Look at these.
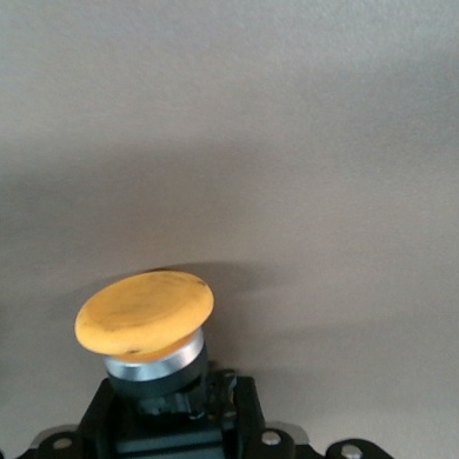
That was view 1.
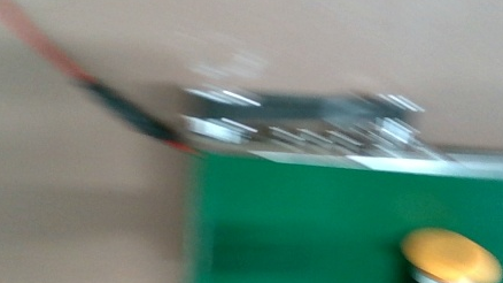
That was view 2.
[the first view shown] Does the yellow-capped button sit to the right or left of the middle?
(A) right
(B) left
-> (B) left
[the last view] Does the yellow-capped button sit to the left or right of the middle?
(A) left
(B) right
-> (B) right
